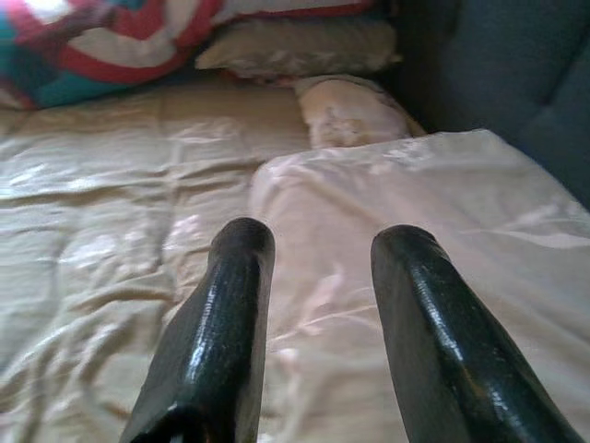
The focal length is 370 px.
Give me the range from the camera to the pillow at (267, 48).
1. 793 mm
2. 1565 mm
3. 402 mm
1
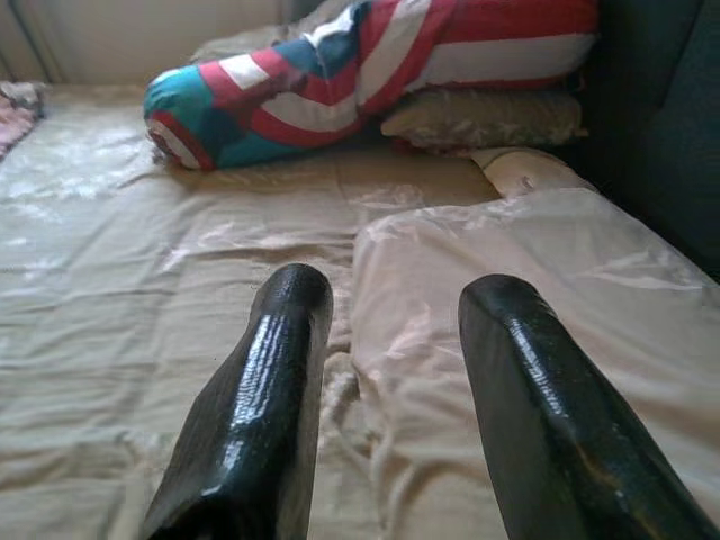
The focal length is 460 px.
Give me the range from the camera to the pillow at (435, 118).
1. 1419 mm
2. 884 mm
2
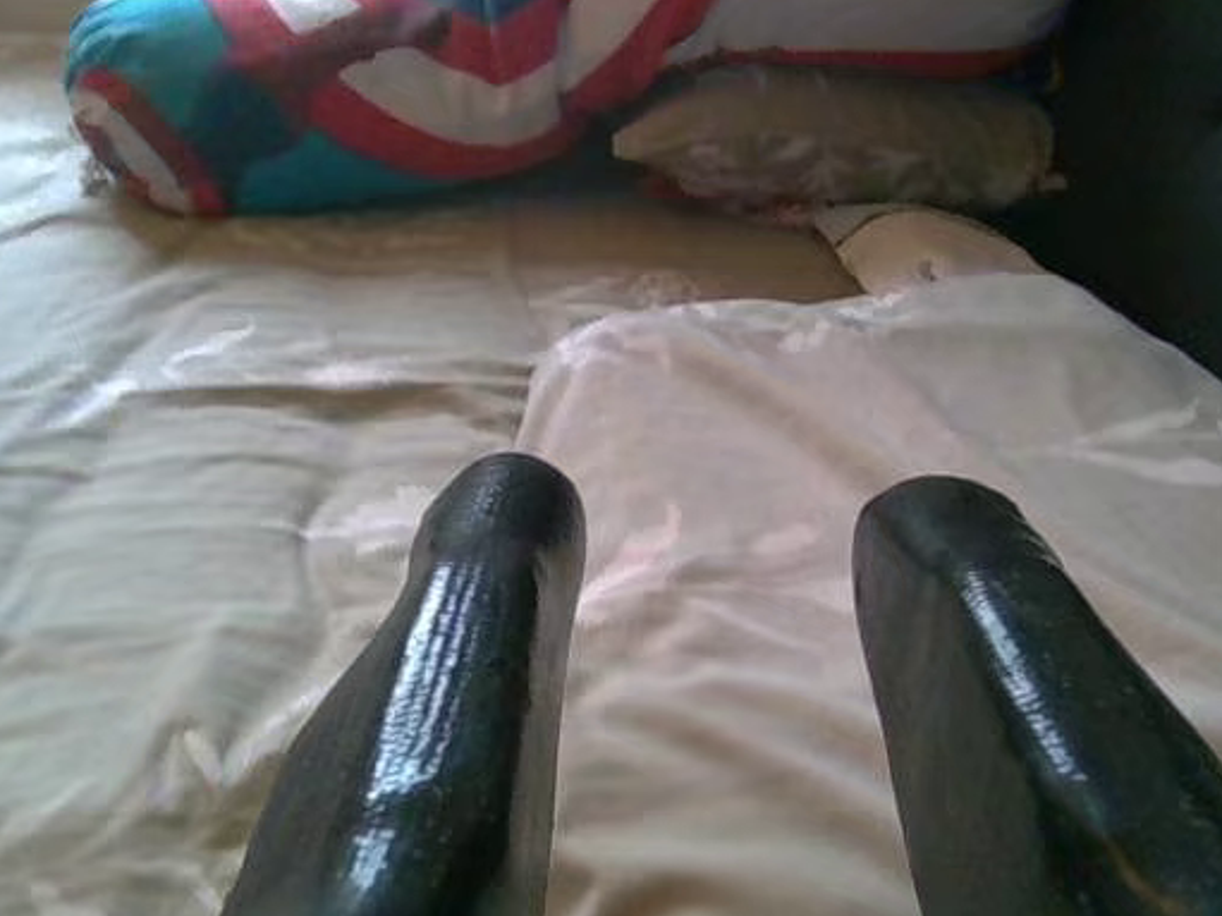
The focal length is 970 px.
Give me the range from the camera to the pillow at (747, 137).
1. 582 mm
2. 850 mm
2
